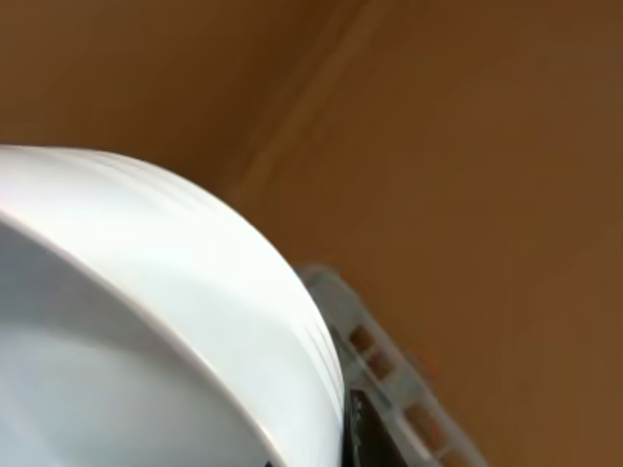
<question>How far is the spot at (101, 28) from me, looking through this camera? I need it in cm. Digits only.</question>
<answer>35.5</answer>
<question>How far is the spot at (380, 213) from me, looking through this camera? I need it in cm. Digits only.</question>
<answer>55.0</answer>
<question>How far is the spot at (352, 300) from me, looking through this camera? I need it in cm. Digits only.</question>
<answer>51.9</answer>
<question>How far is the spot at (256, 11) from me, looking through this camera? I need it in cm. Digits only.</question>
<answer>44.9</answer>
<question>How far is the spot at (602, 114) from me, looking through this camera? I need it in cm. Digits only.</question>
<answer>43.8</answer>
